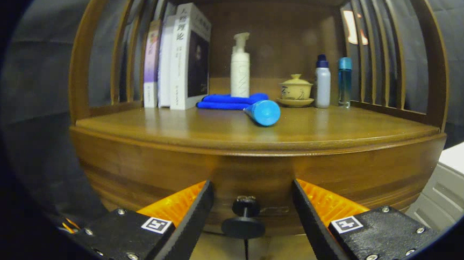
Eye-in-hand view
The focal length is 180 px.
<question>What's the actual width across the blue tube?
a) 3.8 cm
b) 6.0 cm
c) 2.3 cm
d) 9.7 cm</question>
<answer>a)</answer>
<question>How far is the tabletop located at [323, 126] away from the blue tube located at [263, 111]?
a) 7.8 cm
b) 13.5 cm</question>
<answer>a)</answer>
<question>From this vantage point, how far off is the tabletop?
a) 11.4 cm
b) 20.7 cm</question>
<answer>b)</answer>
